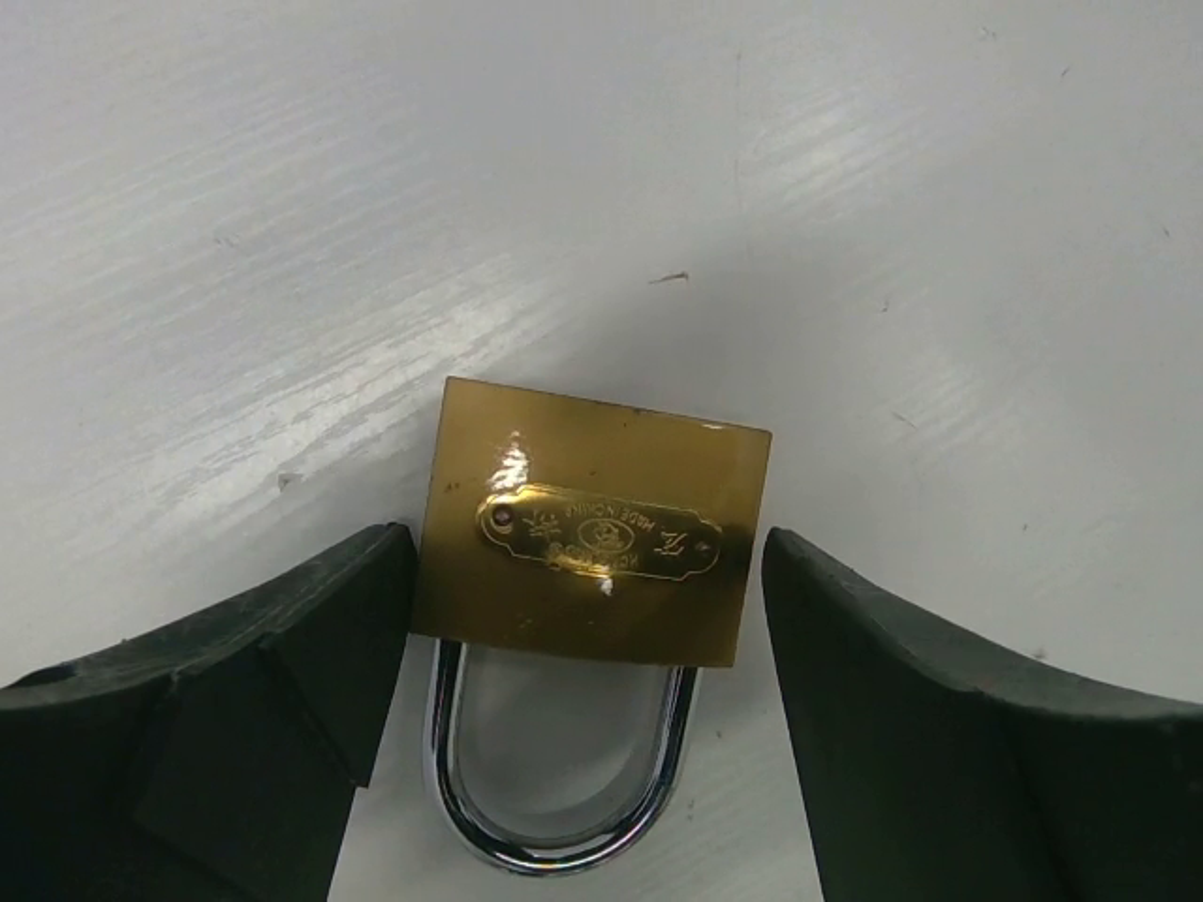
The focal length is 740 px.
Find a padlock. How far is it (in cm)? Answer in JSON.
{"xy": [591, 527], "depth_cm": 14.2}
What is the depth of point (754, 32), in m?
0.16
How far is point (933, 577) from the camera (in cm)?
17.4
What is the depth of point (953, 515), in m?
0.17
